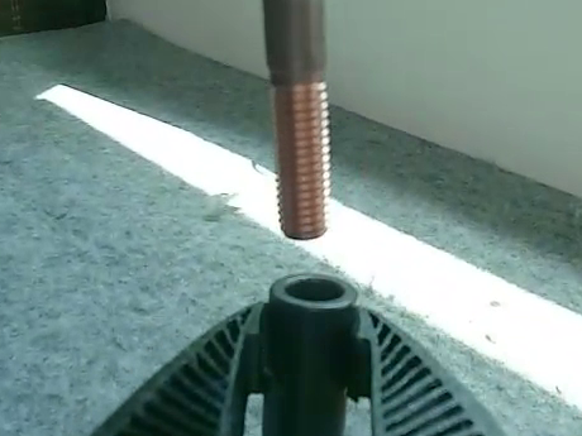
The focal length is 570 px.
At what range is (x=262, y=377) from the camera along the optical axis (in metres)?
0.121

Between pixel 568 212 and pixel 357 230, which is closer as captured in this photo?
pixel 357 230

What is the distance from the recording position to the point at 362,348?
0.116 meters

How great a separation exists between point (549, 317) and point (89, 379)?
247mm

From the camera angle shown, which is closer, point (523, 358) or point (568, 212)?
point (523, 358)

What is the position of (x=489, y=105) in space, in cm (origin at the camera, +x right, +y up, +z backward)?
(16.5, 9.4, -46.5)

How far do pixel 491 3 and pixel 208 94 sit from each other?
0.897ft

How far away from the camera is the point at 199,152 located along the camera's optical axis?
1.512 feet

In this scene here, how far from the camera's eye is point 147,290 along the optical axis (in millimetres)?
322

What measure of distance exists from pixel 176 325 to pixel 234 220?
0.101 meters

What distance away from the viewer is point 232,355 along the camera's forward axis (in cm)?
11.2

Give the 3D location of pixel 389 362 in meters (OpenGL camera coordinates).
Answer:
(0.018, -0.027, -0.106)

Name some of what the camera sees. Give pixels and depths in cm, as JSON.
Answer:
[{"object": "sleeve", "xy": [306, 377], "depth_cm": 11.9}]

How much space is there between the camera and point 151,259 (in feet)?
1.129

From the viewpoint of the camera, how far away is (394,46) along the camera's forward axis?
1.642 ft

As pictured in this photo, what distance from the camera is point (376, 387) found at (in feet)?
0.325

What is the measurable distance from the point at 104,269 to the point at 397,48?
1.033 feet

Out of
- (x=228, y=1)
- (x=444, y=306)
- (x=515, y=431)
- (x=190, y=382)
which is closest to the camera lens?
(x=190, y=382)
